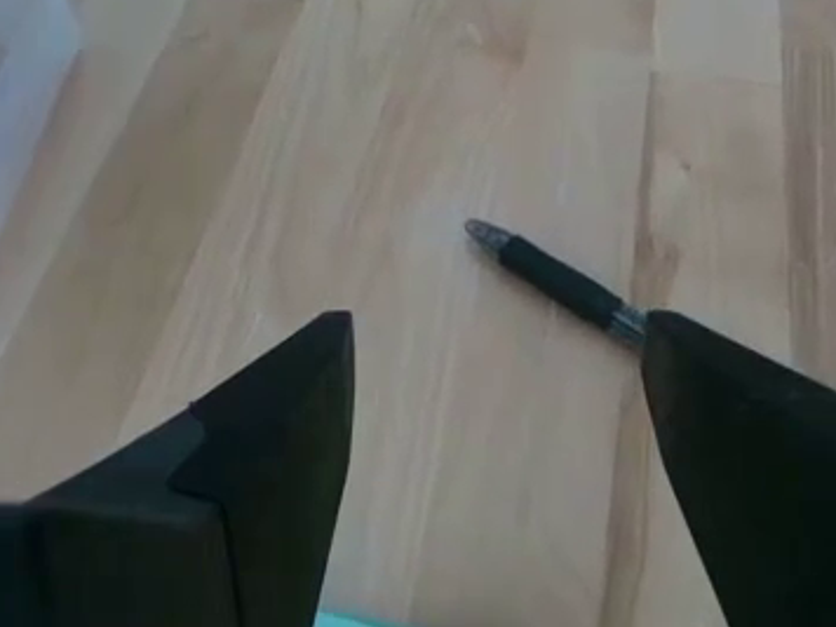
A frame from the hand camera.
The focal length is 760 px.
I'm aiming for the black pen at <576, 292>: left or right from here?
Right
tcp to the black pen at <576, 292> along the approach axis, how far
Roughly 10.7 centimetres
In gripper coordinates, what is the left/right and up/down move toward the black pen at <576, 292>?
Right 3.2 centimetres, down 4.2 centimetres
